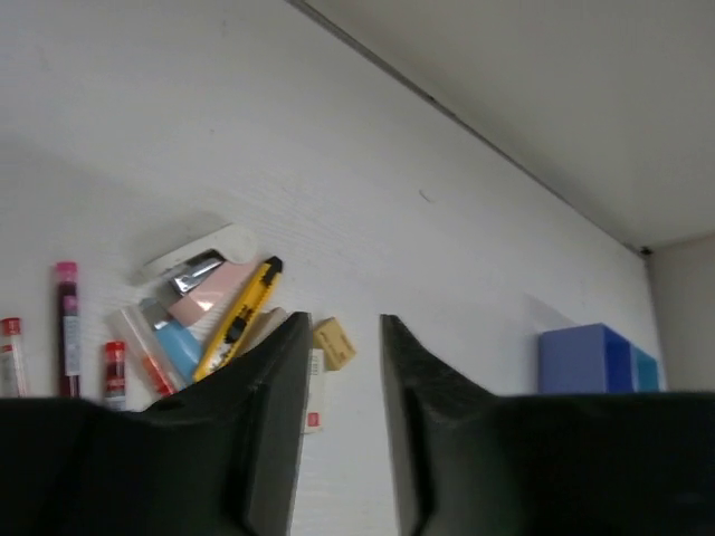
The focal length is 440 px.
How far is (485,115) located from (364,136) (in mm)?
214

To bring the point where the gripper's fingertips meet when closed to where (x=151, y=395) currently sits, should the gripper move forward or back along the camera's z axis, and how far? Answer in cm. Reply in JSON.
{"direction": "forward", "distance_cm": 9.0}

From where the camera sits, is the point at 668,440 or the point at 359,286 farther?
the point at 359,286

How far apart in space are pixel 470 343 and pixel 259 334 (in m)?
0.230

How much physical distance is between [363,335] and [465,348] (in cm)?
12.4

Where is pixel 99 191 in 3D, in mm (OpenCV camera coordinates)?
(-150, -48, 250)

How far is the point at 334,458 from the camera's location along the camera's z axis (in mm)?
303

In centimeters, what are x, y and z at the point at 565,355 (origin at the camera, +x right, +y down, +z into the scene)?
(22.2, 8.8, 47.0)

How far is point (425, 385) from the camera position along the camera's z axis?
8.3 centimetres

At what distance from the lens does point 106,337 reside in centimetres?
23.4

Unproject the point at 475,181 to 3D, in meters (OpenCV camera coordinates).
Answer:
(0.132, -0.107, 0.501)

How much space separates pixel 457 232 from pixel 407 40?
0.205 m

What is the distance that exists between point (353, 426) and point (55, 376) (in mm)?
190

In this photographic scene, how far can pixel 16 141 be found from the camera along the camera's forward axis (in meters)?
0.230

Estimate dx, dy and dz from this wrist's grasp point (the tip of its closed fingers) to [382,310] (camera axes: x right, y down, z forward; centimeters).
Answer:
(2.4, 1.4, 21.4)

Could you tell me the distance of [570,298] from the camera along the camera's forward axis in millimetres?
580

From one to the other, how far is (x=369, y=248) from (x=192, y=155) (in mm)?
155

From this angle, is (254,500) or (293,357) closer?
(254,500)

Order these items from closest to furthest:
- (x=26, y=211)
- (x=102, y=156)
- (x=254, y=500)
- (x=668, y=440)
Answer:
(x=668, y=440)
(x=254, y=500)
(x=26, y=211)
(x=102, y=156)

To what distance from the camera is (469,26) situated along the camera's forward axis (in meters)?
0.426

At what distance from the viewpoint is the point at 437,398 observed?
7.6 cm

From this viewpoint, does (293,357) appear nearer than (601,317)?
Yes

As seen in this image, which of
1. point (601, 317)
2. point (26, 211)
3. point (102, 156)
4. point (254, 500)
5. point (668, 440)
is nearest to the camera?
point (668, 440)

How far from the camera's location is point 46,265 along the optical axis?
22.5 cm

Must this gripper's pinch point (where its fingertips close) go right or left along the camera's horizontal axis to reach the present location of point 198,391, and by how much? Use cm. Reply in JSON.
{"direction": "left", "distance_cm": 2.5}

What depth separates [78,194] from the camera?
0.243m

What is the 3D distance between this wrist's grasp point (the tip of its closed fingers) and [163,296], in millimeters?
155
